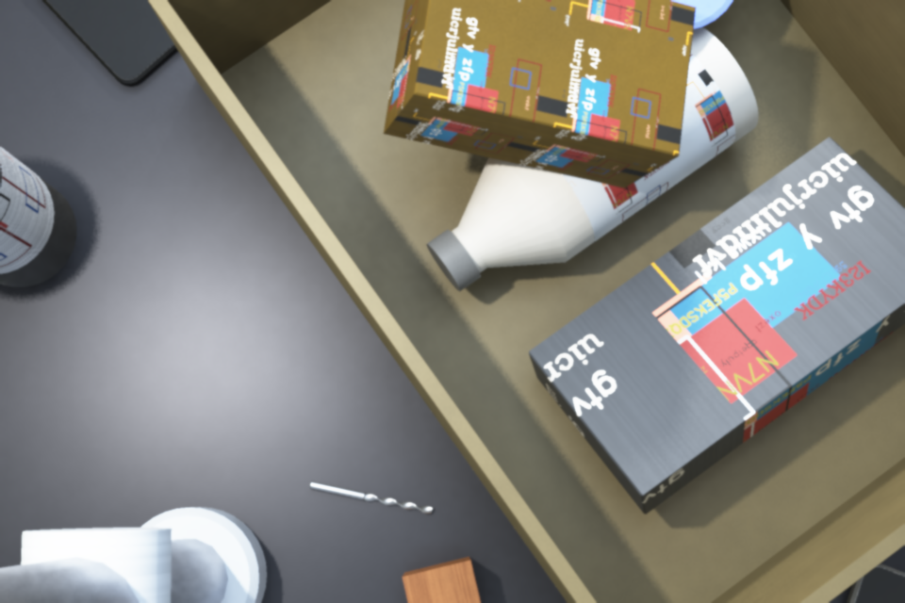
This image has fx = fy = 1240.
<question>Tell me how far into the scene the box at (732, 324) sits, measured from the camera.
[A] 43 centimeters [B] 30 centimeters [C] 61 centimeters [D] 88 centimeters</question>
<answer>C</answer>
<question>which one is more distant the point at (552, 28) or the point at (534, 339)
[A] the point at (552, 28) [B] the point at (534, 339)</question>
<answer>B</answer>
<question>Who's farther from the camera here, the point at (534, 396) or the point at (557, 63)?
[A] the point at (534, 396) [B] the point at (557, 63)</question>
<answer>A</answer>
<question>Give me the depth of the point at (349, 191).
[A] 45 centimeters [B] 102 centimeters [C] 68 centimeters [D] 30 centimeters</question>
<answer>C</answer>
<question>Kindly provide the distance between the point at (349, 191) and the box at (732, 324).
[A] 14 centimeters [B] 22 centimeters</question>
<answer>B</answer>
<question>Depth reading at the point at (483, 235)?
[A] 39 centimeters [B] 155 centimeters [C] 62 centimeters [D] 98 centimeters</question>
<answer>C</answer>
